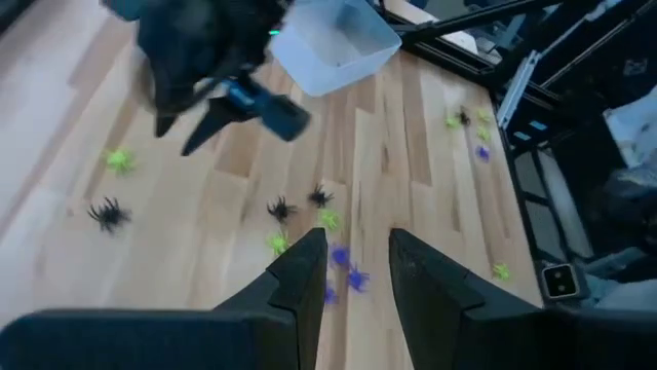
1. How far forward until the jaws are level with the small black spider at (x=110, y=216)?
approx. 18.2 cm
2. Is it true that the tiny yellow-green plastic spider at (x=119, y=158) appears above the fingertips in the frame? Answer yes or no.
yes
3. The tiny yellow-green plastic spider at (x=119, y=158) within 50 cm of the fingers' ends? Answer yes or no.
yes
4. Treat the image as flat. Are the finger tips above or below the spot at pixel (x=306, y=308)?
above
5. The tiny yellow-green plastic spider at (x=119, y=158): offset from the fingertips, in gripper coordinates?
left by 22.4 cm, down by 3.1 cm and forward by 22.6 cm
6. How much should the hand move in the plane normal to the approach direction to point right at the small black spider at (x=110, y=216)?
left by 21.5 cm and down by 7.4 cm
